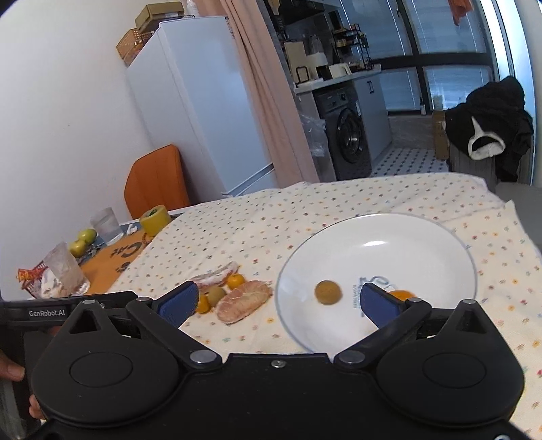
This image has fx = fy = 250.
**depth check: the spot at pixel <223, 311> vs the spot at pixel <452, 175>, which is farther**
spot at pixel <452, 175>

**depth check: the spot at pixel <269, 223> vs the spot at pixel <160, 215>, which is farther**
spot at pixel <160, 215>

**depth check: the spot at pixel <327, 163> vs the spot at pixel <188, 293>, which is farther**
spot at pixel <327, 163>

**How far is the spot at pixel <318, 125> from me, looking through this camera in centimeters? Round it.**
143

